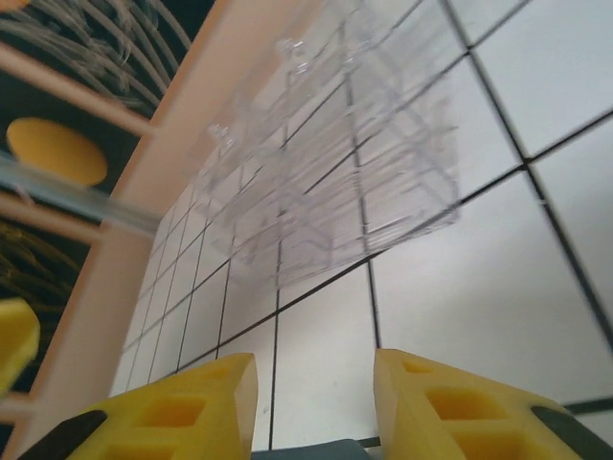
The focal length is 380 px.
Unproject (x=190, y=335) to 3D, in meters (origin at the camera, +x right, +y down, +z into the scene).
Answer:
(-0.133, 0.117, 0.434)

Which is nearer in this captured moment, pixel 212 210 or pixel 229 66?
pixel 212 210

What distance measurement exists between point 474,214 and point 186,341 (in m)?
0.360

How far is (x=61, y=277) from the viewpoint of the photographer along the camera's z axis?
74.8 centimetres

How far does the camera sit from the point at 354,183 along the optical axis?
0.909 feet

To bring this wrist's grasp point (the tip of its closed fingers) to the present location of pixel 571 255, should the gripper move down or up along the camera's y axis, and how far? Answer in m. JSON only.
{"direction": "up", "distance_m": 0.026}

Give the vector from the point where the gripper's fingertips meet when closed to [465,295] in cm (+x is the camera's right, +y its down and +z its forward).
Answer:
(7.0, -0.7, 7.7)

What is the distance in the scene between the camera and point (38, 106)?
66.7 centimetres

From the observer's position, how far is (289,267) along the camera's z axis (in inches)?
12.07

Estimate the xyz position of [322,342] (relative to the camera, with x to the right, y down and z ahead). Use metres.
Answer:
(0.010, 0.069, 0.240)

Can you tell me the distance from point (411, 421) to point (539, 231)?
0.124 metres

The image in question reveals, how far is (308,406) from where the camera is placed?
22.7 centimetres

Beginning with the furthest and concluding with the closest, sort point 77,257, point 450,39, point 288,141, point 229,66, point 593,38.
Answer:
point 77,257, point 229,66, point 288,141, point 450,39, point 593,38

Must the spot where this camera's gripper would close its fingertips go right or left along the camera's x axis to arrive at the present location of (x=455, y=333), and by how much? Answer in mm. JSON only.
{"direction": "right", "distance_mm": 64}

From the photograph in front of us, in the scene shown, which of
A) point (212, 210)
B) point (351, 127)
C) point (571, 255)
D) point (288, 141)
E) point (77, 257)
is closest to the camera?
point (571, 255)

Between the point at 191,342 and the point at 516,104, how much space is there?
14.99 inches

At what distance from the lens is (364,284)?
22.8 cm

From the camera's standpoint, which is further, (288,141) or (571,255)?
(288,141)

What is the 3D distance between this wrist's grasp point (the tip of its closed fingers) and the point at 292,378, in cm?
16.9

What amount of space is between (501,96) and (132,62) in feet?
1.933

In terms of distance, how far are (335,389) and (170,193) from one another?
72.4 cm

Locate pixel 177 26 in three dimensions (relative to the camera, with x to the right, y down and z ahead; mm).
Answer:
(-190, -306, 554)

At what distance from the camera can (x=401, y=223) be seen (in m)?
0.222

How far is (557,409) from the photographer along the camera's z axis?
6.3 cm

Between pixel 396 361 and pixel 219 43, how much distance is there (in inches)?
23.72

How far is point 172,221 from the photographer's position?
743 mm

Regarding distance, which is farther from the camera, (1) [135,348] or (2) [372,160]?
(1) [135,348]
